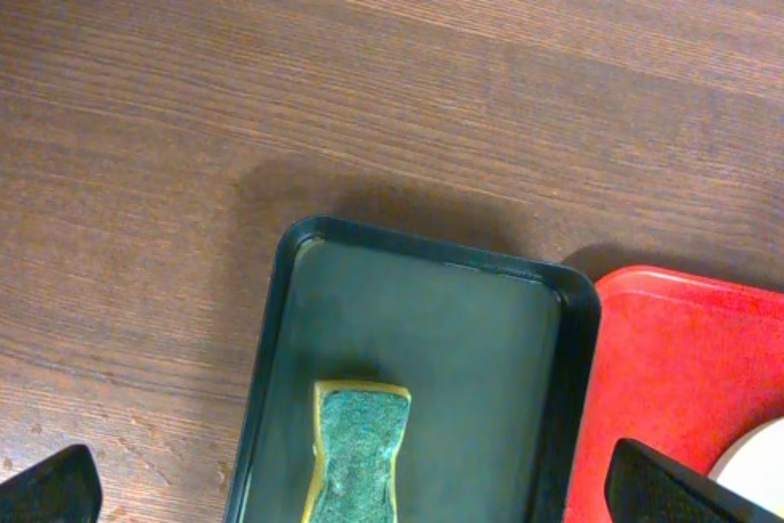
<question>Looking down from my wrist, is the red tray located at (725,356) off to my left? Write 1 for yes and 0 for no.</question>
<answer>0</answer>
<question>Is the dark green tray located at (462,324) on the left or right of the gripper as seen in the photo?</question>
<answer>Right</answer>
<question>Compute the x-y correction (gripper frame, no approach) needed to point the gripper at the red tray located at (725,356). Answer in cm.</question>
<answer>24.7 centimetres to the right; 12.0 centimetres down</answer>
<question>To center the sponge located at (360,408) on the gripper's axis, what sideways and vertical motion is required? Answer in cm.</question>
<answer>0.2 centimetres to the right; 12.0 centimetres down</answer>
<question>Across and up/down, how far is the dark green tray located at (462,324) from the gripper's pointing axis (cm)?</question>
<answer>6.7 centimetres to the right; 9.3 centimetres down</answer>
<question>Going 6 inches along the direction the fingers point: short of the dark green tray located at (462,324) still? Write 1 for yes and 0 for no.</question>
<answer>1</answer>
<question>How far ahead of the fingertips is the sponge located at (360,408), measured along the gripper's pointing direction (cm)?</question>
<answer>16.5 centimetres</answer>
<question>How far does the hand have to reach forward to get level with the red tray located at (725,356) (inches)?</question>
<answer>8.6 inches</answer>
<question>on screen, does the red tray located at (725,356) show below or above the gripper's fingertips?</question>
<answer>Above</answer>
